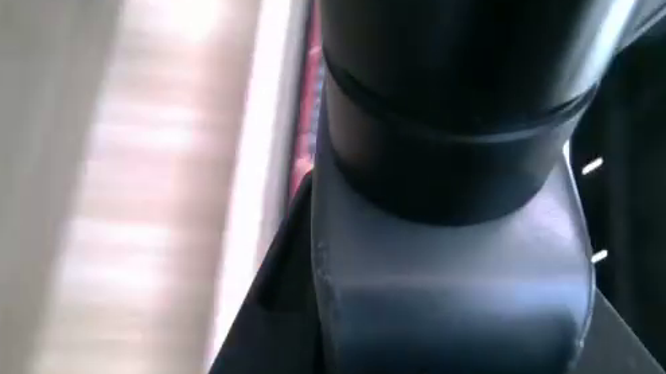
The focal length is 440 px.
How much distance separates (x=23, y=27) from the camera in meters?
0.497

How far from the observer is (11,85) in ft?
1.607

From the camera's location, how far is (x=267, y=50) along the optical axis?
446 mm

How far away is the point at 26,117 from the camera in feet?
1.709

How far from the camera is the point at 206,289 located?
42.4 centimetres

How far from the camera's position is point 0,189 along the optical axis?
0.492 meters
